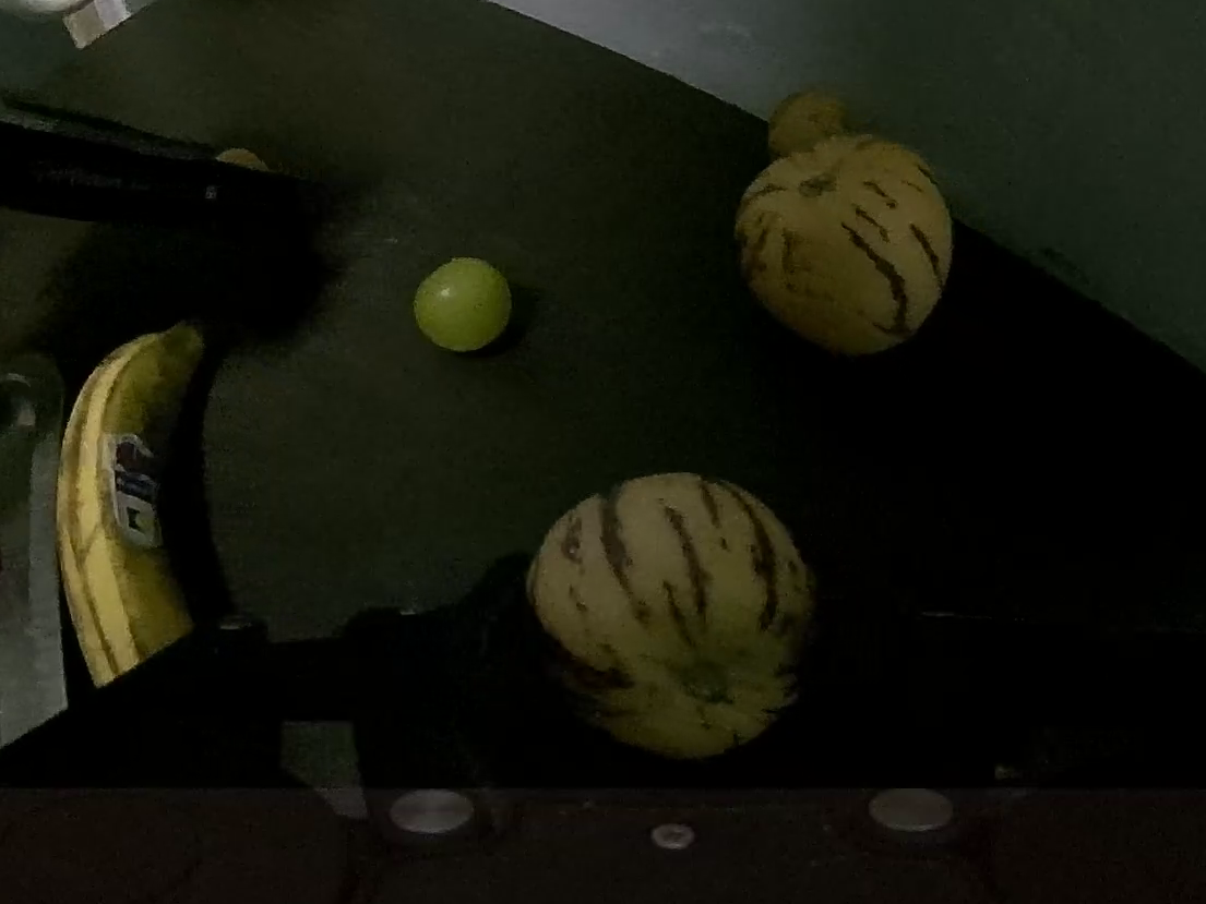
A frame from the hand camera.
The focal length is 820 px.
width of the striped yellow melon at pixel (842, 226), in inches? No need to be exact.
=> ~2 inches
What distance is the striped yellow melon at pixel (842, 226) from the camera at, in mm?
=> ~172 millimeters
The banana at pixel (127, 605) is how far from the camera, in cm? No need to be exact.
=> ~15 centimeters
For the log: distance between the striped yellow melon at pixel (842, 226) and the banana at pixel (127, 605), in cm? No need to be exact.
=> ~18 centimeters
